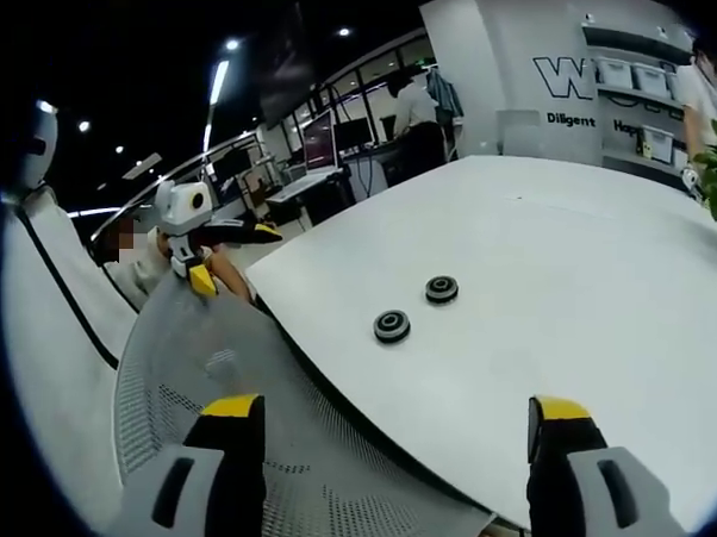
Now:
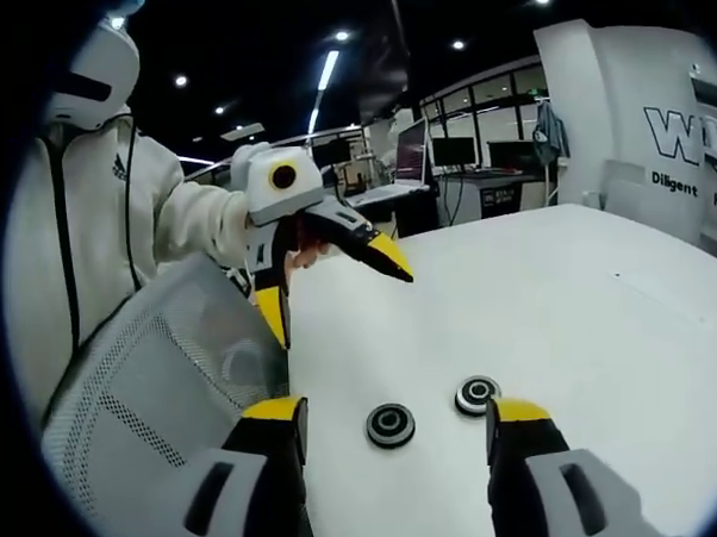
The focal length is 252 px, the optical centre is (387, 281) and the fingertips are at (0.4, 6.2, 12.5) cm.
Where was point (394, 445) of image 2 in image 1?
[399, 336]
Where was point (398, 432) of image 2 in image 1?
[397, 327]
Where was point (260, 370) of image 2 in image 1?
[265, 341]
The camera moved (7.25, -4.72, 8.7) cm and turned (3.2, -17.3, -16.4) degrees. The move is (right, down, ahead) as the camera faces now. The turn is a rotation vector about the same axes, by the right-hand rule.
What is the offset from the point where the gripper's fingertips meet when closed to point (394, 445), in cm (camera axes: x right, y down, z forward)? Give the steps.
Same point in image 1: (399, 336)
Lens distortion: too large to triangulate
Depth ≈ 18.2 cm
Right of the camera ≈ 0.6 cm
Down from the camera ≈ 14.0 cm
Offset = (right, down, depth) - fingertips = (0.6, 14.0, 18.2) - (0.4, 6.2, 12.5) = (0.2, 7.8, 5.7) cm
Between the fingers? no
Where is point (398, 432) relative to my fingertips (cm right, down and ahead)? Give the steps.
Same point in image 1: (397, 327)
Lens distortion: too large to triangulate
Depth ≈ 18.4 cm
Right of the camera ≈ 0.9 cm
Down from the camera ≈ 12.7 cm
Offset = (right, down, depth) - fingertips = (0.9, 12.7, 18.4) - (0.4, 6.2, 12.5) = (0.5, 6.5, 5.9) cm
Between the fingers? no
